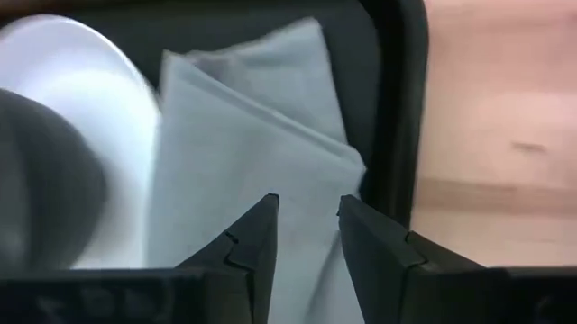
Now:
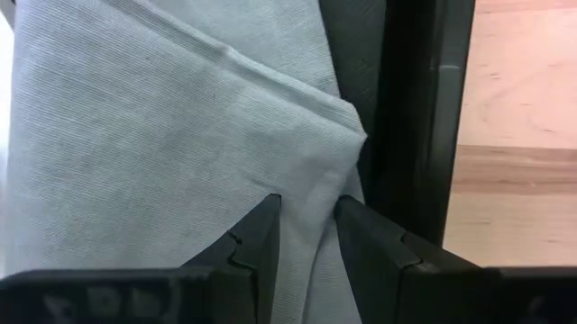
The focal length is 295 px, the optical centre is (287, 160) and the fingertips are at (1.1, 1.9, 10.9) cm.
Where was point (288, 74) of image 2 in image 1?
[314, 129]
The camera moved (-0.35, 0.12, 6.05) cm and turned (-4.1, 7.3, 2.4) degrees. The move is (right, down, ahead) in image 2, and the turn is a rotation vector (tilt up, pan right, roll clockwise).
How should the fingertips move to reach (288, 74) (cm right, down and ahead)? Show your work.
In image 1: (314, 129)
Lens distortion: small
With the camera's turn undone = (314, 129) rotated by (4.1, -7.3, -2.4) degrees = (275, 107)
Disparity in y = 107 - 74 = 33 px
Pixels from centre = 107 - 160 = -53 px
Depth = (focal length * move down - pixels from centre * move ahead) / disparity = (295 * 0.12 - (-53) * 6.05) / 33 = (35.4 - (-320.65)) / 33 = 356.05 / 33 = 10.8 cm
Right of the camera = (x - centre x) * depth / focal length = (288 - 287) * 10.8 / 295 = 0.0 cm
Down from the camera = (y - centre y) * depth / focal length = (74 - 160) * 10.8 / 295 = -3.1 cm
From the fingertips = (right, down, depth) - fingertips = (0.0, -3.1, 10.8) - (1.1, 1.9, 10.9) = (-1.1, -5.0, -0.1) cm
Is that point where the fingertips would close? no
